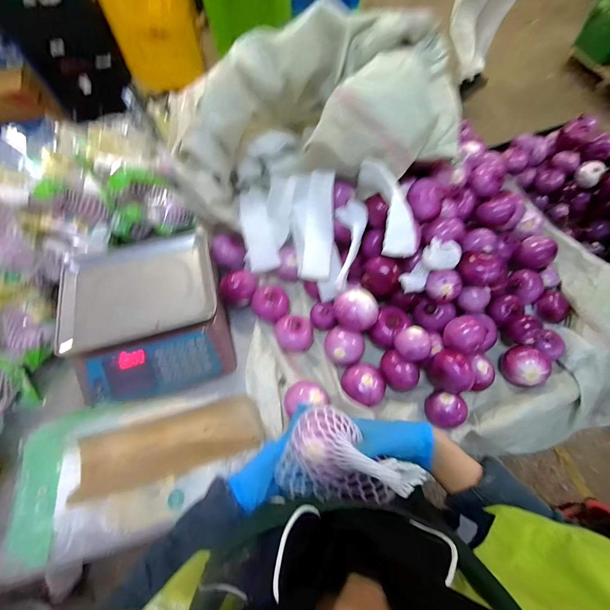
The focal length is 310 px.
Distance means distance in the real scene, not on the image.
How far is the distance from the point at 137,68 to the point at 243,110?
1738 mm

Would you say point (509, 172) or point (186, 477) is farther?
point (509, 172)

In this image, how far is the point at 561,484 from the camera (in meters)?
1.428

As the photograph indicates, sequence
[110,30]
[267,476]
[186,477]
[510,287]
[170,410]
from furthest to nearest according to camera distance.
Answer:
[110,30] → [510,287] → [170,410] → [186,477] → [267,476]

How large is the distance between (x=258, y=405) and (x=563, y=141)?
1288mm

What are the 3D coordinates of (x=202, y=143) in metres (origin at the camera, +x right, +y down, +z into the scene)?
(-0.232, -0.368, 0.714)

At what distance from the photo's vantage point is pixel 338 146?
25.26 inches

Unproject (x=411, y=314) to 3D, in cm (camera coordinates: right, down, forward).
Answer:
(26.0, 2.4, 76.7)

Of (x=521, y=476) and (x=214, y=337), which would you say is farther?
(x=521, y=476)

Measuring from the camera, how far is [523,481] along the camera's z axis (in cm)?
144.7

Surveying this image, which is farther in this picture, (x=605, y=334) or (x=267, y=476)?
(x=605, y=334)

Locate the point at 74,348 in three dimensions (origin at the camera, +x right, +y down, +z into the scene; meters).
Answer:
(-0.481, 0.092, 0.655)

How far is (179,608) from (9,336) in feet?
2.591

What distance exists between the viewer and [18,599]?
41.31 inches

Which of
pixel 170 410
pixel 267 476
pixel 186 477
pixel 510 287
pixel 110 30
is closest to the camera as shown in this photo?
pixel 267 476

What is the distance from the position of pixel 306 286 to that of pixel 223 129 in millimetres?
406

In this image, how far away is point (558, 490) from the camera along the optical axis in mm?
1427

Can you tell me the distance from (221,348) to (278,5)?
6.154 feet

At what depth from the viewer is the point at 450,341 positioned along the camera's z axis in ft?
2.102

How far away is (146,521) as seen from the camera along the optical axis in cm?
58.7

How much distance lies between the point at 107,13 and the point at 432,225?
212.1 centimetres

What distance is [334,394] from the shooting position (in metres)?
0.665

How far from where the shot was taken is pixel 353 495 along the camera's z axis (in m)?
0.398
